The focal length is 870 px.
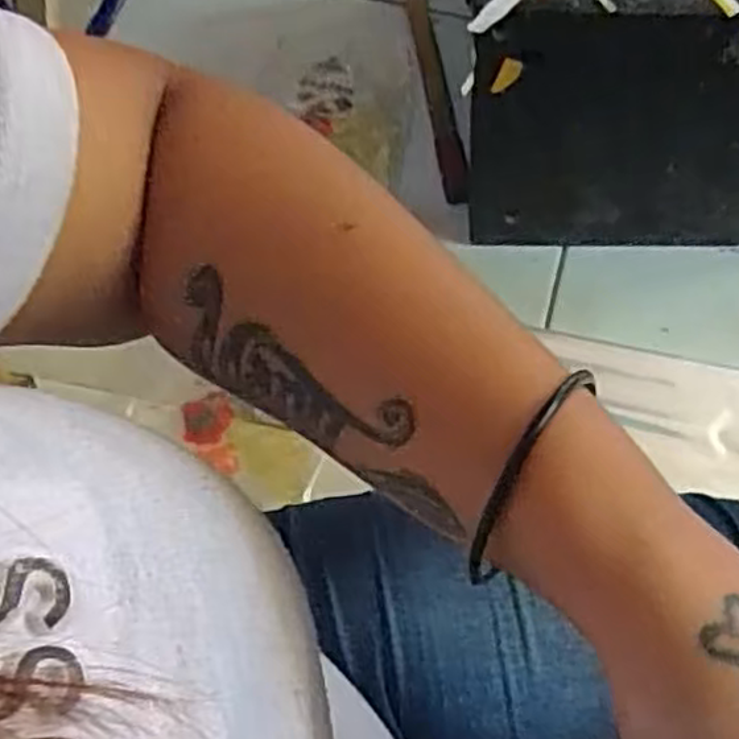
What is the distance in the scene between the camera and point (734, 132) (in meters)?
0.537

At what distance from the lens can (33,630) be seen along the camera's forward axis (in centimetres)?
16.7

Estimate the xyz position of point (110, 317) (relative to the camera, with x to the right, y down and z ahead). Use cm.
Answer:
(-7.6, -1.4, 28.6)

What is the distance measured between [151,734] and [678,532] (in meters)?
0.114

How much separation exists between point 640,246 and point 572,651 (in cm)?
38.7

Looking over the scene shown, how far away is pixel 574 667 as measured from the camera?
1.110 feet

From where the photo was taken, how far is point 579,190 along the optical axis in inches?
23.60

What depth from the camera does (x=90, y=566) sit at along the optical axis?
17.9cm

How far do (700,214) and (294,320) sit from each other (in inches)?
18.14

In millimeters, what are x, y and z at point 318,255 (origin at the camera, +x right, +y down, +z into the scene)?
(-11, -29, 240)

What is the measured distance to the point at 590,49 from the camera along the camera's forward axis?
19.26 inches

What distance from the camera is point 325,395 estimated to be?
23.2 centimetres

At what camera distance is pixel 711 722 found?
16.5 centimetres

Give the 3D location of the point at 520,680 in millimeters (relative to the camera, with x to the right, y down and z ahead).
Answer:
(62, 127, 339)

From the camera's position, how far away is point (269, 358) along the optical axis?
0.796ft

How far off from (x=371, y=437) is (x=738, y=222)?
0.489 meters
